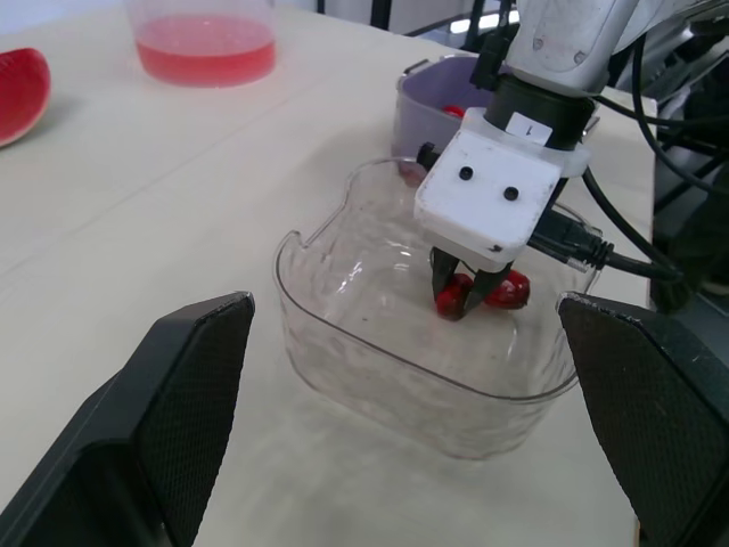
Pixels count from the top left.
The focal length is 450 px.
(1) Depth check: which is nearer the camera, point [641, 443] or point [244, 114]?
Solution: Point [641, 443].
(2) What's the camera depth reading for point [18, 58]?
Solution: About 14.9 inches.
(3) Compare the depth of point [541, 94] and point [355, 280]. Which is farther?
Solution: Point [355, 280].
(4) In terms of distance to the camera, which is greater: point [295, 104] or point [451, 194]?
Solution: Point [295, 104].
